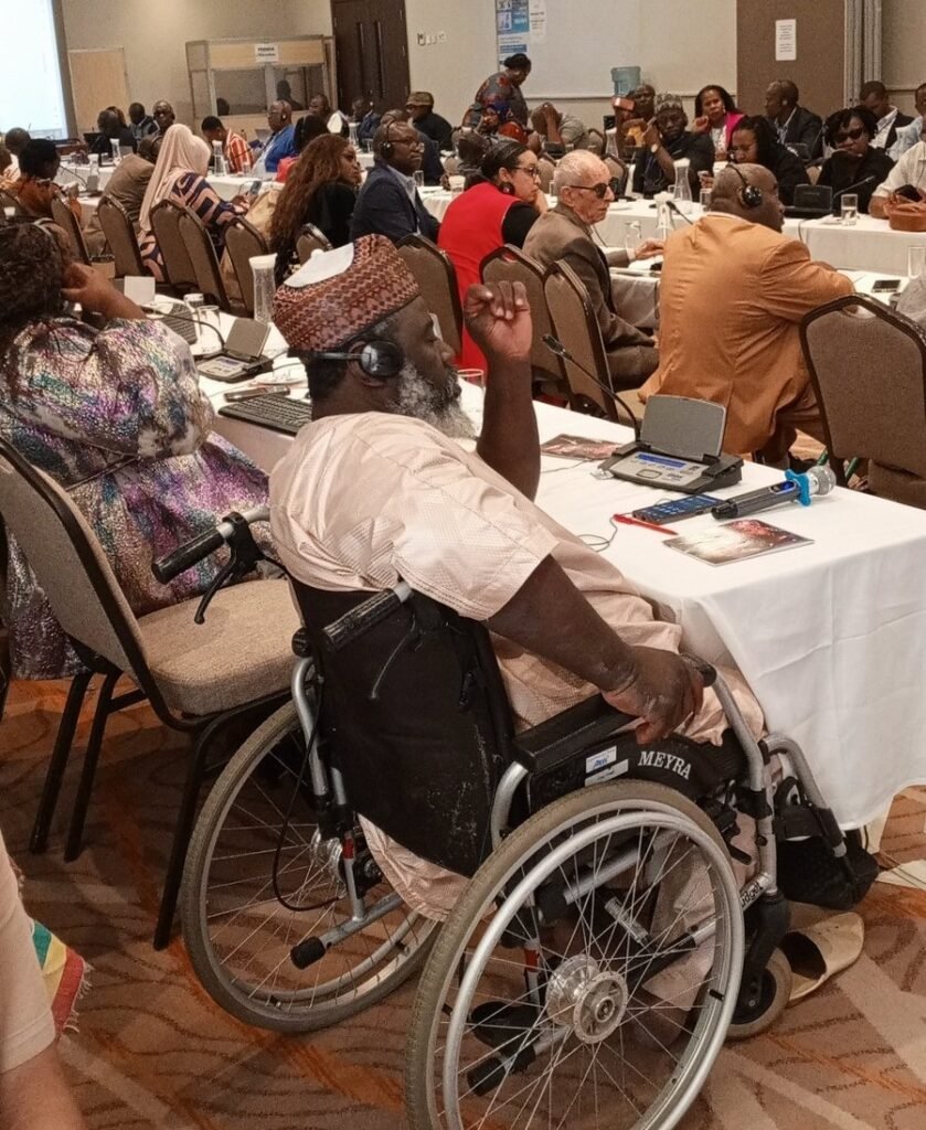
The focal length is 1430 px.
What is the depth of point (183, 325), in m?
4.320
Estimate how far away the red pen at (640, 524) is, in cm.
228.1
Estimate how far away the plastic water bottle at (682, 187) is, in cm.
649.6
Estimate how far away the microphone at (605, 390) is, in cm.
273.4
